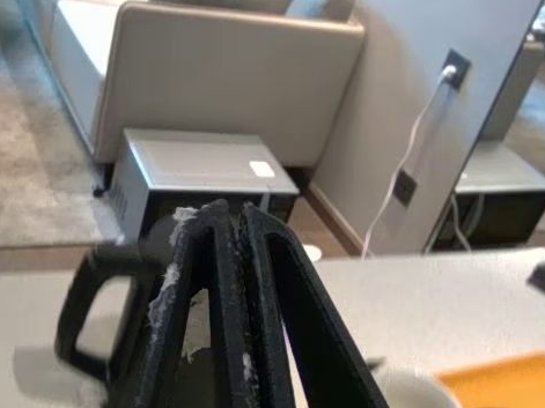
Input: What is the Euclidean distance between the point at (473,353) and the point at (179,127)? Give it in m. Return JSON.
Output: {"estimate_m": 1.70}
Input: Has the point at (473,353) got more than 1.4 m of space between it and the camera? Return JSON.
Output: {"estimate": false}
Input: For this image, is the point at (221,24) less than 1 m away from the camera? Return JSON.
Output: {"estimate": false}
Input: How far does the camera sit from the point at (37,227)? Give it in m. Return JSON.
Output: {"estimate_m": 2.30}
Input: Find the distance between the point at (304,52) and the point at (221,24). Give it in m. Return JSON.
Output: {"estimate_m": 0.32}
